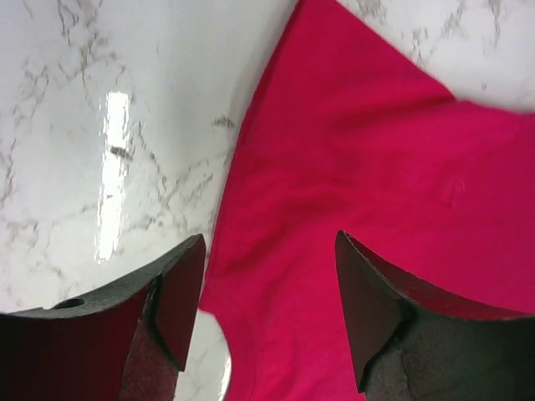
Question: Robot self-check: advance 120 millimetres in gripper direction; still short of the red cloth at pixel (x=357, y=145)? True or false?
Answer: false

Question: Do I correct left or right to get aligned with the red cloth?
Answer: right

